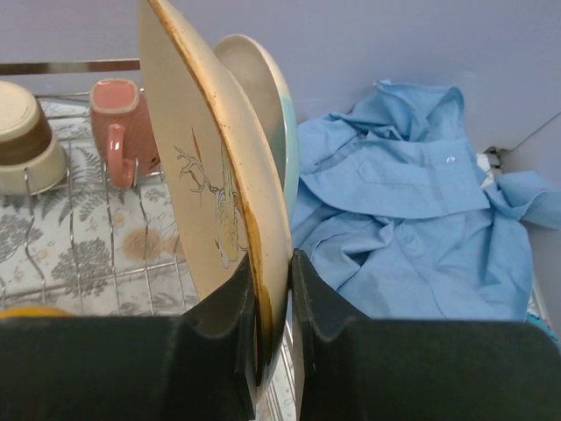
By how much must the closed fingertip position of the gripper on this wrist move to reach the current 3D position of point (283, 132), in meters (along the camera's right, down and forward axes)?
(0.003, -0.066, 0.048)

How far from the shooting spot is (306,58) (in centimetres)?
42.0

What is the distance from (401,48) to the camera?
1.353 feet

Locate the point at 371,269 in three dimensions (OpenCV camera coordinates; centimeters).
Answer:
(9.1, 5.6, 34.7)

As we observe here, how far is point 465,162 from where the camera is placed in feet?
1.481

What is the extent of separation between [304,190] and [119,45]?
270 millimetres

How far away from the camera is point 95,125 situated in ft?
1.039

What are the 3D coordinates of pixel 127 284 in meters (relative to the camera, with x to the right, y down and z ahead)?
(-0.160, 0.073, 0.357)

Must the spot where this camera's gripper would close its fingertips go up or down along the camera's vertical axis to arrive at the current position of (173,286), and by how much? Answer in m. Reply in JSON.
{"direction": "down", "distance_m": 0.058}

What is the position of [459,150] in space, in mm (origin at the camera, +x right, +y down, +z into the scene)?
(239, -85, 457)

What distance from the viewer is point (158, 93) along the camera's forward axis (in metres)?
0.186

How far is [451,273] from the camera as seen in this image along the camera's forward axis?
0.400 metres

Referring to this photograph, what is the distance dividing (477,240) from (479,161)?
0.155 m

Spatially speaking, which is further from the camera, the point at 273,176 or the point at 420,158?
the point at 420,158

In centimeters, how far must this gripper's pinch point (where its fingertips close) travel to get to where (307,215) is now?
24.9

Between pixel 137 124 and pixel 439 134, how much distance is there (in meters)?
0.386

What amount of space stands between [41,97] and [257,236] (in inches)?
18.28

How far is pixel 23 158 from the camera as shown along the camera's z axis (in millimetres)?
305

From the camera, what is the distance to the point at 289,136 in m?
0.197

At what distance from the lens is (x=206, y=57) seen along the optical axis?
0.357 feet

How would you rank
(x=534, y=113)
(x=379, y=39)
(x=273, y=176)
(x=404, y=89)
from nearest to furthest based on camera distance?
(x=273, y=176) → (x=379, y=39) → (x=404, y=89) → (x=534, y=113)

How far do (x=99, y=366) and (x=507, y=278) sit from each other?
19.32 inches

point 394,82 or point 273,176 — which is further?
point 394,82

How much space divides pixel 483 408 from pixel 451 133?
52.2cm

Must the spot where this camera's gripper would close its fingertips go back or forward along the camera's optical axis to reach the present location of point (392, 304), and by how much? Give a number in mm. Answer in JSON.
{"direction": "forward", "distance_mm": 173}

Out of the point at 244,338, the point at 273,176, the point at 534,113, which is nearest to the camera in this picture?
the point at 244,338
